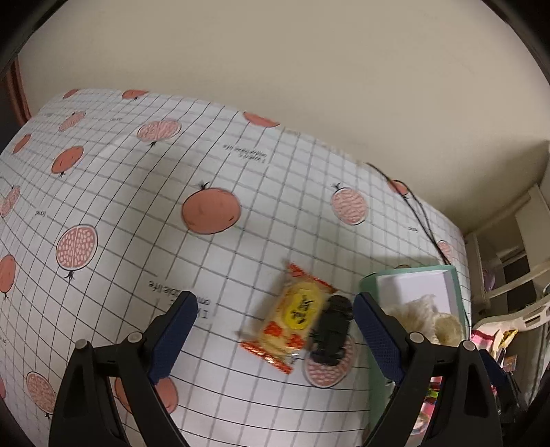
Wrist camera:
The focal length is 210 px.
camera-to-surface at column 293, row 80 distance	30cm.
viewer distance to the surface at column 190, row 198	24cm.
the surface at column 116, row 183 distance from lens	22cm.
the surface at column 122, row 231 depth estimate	20cm.
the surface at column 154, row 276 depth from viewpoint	19cm.
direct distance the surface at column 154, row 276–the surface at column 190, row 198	10cm.
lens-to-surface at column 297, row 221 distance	27cm.
